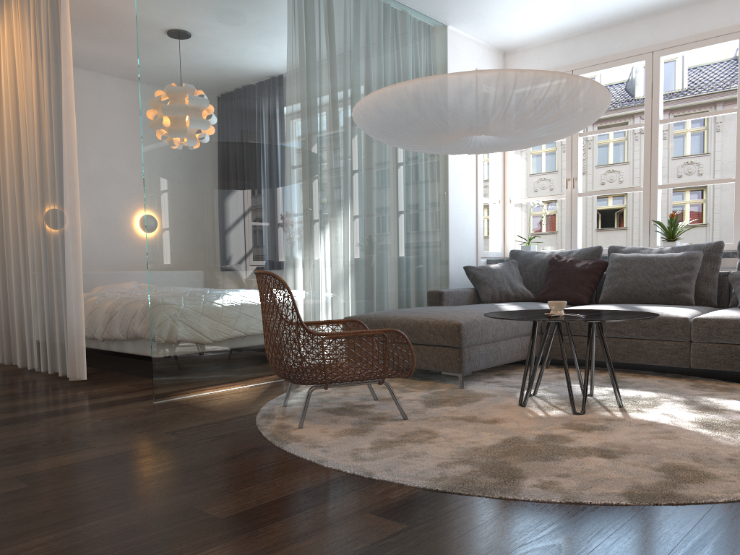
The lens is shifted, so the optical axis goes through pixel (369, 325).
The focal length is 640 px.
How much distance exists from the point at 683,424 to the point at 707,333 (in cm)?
119

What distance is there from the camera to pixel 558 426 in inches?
111

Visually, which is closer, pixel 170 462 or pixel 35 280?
pixel 170 462

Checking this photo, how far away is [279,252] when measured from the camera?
13.6 ft

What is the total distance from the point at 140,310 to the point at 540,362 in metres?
2.92

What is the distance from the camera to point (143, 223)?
689cm

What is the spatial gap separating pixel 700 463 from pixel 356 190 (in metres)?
3.11

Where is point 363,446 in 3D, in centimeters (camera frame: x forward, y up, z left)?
(255, -48, 2)

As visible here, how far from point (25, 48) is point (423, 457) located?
13.0 feet

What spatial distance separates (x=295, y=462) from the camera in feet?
7.77

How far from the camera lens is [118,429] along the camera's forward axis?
2.93 m

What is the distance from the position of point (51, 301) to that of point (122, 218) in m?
2.63

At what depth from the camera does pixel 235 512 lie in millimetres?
1886

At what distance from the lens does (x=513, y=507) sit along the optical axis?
6.17 feet

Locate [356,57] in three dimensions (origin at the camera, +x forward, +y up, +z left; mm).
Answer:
(4628, 1942, 97)

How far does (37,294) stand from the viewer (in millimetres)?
4402

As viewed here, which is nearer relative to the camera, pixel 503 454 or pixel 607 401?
pixel 503 454

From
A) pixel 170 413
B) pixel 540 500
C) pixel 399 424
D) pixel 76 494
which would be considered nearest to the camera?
pixel 540 500

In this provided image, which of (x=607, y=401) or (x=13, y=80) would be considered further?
(x=13, y=80)

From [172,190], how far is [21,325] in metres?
1.95

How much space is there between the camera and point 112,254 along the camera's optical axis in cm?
672

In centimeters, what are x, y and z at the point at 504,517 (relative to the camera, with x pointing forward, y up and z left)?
(181, -54, -38)

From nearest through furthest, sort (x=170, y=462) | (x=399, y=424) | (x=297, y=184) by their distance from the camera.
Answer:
(x=170, y=462) → (x=399, y=424) → (x=297, y=184)
